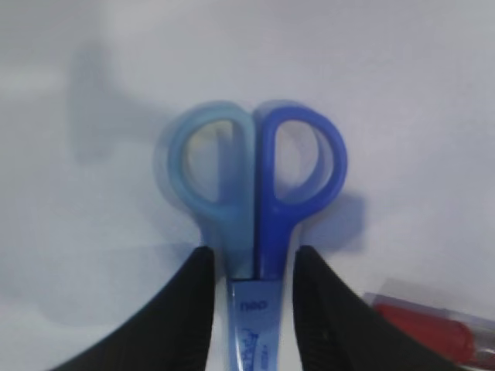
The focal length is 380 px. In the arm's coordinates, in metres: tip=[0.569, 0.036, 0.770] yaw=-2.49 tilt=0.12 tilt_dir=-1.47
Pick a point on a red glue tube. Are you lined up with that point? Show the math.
Red glue tube: at (466, 344)
Where the gripper would land: (255, 272)
Error right in the image: about 0.071 m
Error up in the image: about -0.026 m
Image right, in the arm's axes = (cos(yaw), sin(yaw)) = (cos(-2.49), sin(-2.49)) = (-0.795, -0.606)
Image up, in the arm's axes = (-sin(yaw), cos(yaw)) = (0.606, -0.795)
Move = error right * image right + error up * image up = 0.071 * (-0.795, -0.606) + (-0.026) * (0.606, -0.795) = (-0.072, -0.022) m
Target = tip + move = (0.569, 0.036) + (-0.072, -0.022) = (0.497, 0.014) m
Length of the move = sqrt((-0.072)^2 + (-0.022)^2) = 0.075 m
Lined up (within 0.02 m)? 0.075 >= 0.02, so no
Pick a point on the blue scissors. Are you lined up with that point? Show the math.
Blue scissors: at (255, 223)
Where the gripper would land: (255, 272)
Error right in the image: about 0.001 m
Error up in the image: about 0.017 m
Image right, in the arm's axes = (cos(yaw), sin(yaw)) = (cos(-2.49), sin(-2.49)) = (-0.795, -0.606)
Image up, in the arm's axes = (-sin(yaw), cos(yaw)) = (0.606, -0.795)
Move = error right * image right + error up * image up = 0.001 * (-0.795, -0.606) + 0.017 * (0.606, -0.795) = (0.010, -0.014) m
Target = tip + move = (0.569, 0.036) + (0.010, -0.014) = (0.579, 0.022) m
Length of the move = sqrt(0.010^2 + (-0.014)^2) = 0.017 m
Lined up (within 0.02 m)? 0.017 < 0.02, so yes
